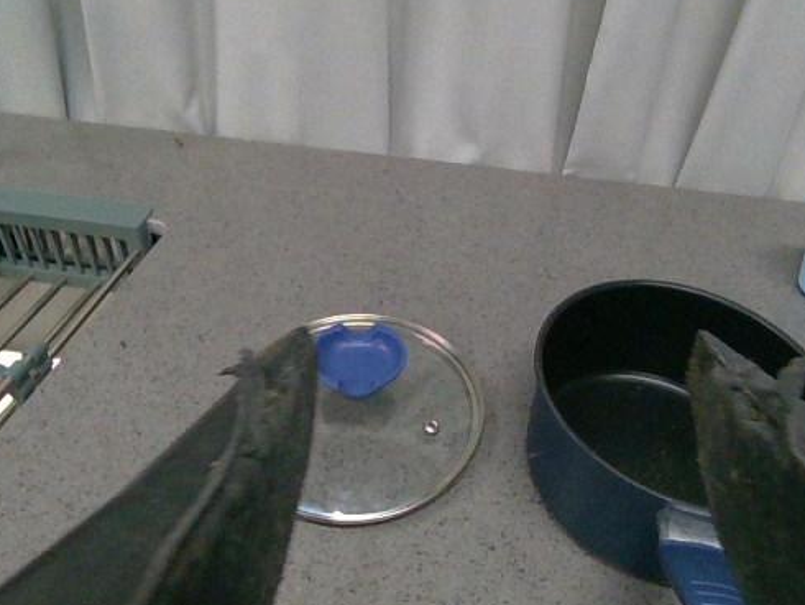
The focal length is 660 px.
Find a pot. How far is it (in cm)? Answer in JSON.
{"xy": [620, 370], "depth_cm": 47.1}
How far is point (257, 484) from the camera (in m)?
0.075
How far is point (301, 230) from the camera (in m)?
0.616
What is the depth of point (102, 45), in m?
0.715
